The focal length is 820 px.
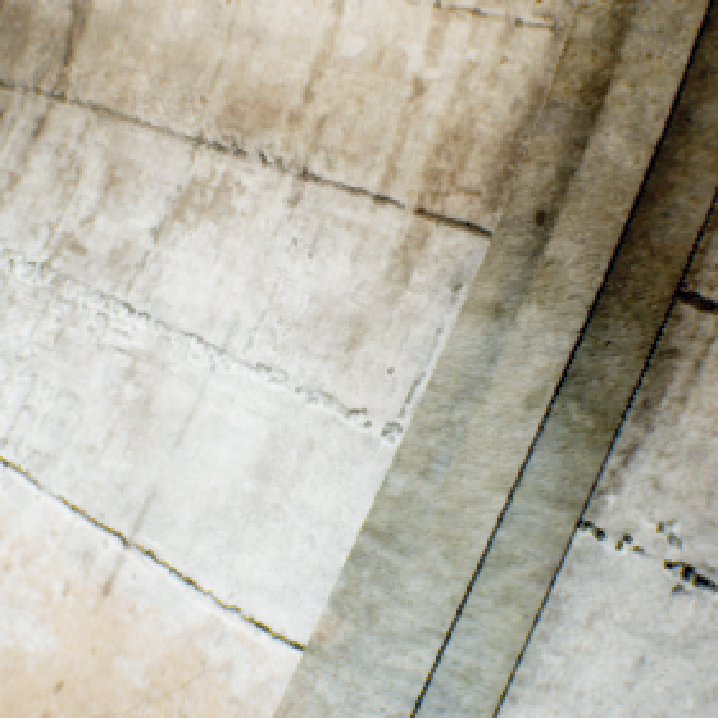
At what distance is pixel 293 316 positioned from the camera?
1.33 metres

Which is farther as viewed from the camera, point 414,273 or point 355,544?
point 414,273

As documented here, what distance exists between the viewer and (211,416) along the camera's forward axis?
4.38 feet

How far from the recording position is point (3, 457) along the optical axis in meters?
1.45

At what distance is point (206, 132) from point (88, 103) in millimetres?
306

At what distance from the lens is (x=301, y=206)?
137cm

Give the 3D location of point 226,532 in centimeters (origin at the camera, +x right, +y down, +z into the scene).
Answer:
(-21, 27, 127)

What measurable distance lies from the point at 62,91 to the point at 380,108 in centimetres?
72

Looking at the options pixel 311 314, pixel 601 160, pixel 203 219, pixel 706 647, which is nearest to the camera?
pixel 706 647

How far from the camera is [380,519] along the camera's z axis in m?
1.16

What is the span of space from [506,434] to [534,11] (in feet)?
2.07

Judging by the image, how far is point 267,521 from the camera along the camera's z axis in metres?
1.25

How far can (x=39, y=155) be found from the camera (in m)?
1.62

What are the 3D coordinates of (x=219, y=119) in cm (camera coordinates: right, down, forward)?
(-26, -44, 147)

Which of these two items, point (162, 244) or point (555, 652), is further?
point (162, 244)

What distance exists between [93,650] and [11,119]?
108cm

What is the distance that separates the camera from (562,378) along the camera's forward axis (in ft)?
3.65

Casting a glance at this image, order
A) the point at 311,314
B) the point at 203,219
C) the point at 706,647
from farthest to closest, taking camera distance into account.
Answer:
the point at 203,219 > the point at 311,314 > the point at 706,647

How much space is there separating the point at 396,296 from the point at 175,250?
17.1 inches

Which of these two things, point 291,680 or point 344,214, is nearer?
point 291,680

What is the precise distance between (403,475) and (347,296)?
12.2 inches

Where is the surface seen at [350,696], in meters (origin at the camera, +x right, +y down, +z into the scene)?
(-0.01, 0.44, 1.08)

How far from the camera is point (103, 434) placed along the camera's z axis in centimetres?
140
